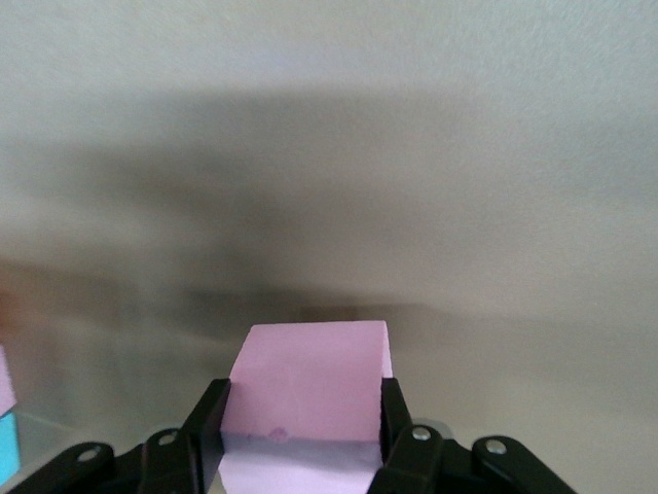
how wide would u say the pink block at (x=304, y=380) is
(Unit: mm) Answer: ~56 mm
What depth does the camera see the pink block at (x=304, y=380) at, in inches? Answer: ~5.7 in
